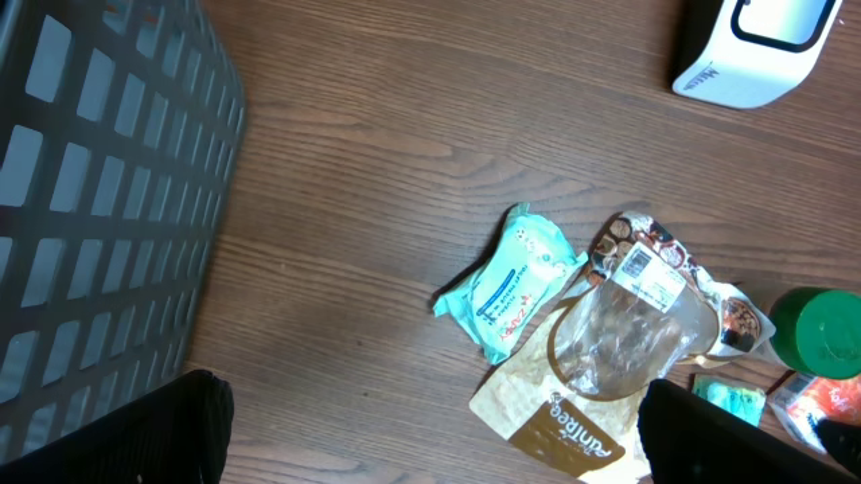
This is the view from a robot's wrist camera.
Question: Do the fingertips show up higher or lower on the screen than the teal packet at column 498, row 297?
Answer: The fingertips are lower in the image.

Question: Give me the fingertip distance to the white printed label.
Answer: The fingertips are 311mm from the white printed label.

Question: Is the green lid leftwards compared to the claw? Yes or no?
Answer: no

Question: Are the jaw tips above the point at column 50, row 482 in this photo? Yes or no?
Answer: Yes.

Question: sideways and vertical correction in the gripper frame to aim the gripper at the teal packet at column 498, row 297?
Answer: The gripper should go 53mm to the right and 123mm down.

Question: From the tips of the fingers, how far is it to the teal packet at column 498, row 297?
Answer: 264mm from the fingertips.

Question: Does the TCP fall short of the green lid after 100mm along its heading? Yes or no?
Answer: yes

